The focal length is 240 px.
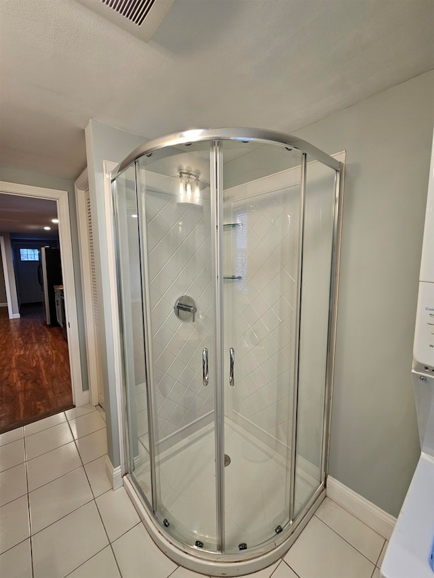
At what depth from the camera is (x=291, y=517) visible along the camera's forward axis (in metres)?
1.38

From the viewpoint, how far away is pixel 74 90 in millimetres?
1179

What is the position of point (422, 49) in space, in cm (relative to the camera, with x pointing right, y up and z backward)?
(83, 97, -96)

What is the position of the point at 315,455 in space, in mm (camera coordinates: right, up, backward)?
(670, -1132, -1605)

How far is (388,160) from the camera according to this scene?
1210 mm

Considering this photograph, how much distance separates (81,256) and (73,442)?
1785 millimetres

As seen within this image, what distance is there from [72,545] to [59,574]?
0.43 feet

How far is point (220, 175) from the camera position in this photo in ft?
3.58

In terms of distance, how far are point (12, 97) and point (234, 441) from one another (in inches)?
104

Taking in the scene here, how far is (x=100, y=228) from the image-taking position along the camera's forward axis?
1.52 metres

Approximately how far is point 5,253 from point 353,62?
8.21 meters

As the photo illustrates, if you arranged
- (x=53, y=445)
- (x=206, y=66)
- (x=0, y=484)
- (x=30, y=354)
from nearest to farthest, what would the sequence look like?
(x=206, y=66)
(x=0, y=484)
(x=53, y=445)
(x=30, y=354)

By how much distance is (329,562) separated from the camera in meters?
1.24

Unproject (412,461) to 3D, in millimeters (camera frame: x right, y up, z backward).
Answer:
(1026, -903, -1240)

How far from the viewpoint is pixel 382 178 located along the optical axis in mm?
1235

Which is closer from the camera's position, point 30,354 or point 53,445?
point 53,445

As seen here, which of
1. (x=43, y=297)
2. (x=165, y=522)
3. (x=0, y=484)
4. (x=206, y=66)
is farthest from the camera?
(x=43, y=297)

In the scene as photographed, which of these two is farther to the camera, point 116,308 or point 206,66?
point 116,308

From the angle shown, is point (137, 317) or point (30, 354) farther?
point (30, 354)

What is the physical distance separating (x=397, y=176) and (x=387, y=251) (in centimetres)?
37

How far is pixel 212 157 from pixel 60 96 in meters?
0.90

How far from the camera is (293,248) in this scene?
62.9 inches

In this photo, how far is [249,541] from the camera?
4.22ft
